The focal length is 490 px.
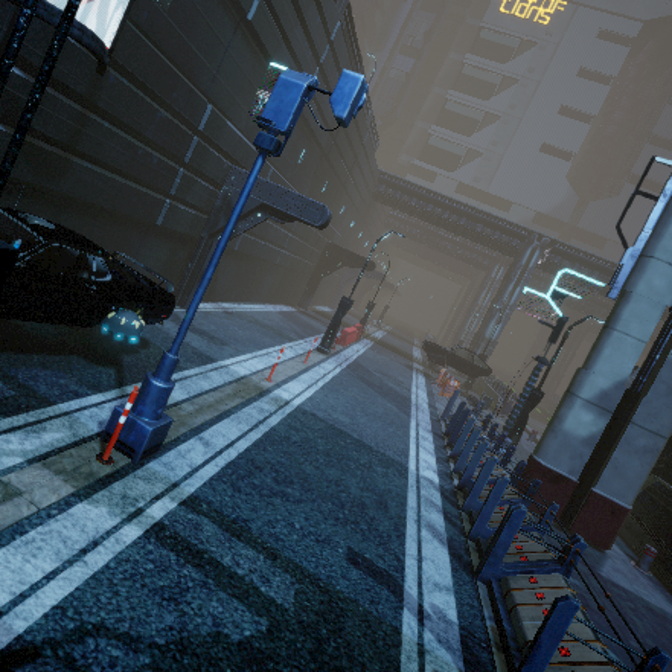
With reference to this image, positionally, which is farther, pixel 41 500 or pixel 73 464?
pixel 73 464

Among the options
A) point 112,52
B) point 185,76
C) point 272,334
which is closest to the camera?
point 112,52

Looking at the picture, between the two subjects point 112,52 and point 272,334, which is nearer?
point 112,52

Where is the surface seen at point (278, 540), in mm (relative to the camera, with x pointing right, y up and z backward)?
(-747, -2445, -6153)

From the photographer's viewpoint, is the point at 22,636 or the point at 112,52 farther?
the point at 112,52

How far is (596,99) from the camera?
73.1m

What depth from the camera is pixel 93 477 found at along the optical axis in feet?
17.5

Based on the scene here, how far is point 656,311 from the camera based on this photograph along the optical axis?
12.0 m

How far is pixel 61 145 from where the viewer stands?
8.43 metres

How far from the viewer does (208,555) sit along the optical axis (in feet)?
17.1

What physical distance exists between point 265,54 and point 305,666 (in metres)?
14.7

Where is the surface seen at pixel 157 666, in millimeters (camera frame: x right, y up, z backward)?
(-1362, -2457, -3784)

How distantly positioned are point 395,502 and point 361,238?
39.5m

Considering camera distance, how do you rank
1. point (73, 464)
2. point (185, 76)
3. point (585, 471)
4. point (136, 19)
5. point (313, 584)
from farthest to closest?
point (585, 471)
point (185, 76)
point (136, 19)
point (313, 584)
point (73, 464)

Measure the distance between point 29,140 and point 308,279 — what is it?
26.4m

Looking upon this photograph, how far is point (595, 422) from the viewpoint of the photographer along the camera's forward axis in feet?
40.4

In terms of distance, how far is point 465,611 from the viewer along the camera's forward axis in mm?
6895

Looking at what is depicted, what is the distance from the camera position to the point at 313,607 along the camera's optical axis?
537 centimetres

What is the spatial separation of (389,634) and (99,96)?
32.2 ft

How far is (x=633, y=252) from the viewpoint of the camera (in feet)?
40.1

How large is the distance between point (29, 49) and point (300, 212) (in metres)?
8.72

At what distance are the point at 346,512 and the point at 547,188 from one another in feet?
256

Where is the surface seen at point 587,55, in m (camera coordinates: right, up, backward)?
(36.57, 41.57, -72.90)
